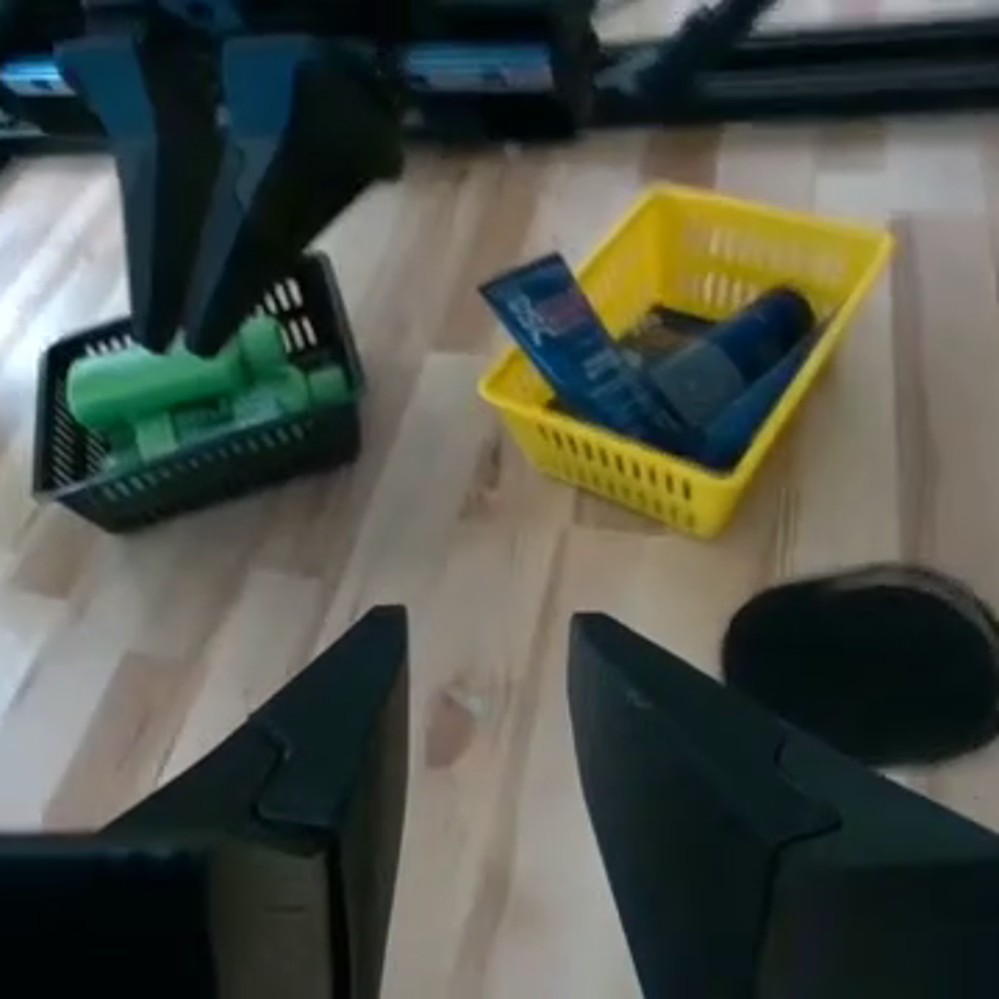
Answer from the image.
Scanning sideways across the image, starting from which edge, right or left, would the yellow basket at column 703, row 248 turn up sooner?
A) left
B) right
B)
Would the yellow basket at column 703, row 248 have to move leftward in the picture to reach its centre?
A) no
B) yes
B)
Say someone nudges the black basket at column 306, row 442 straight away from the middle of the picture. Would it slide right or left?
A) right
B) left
B)
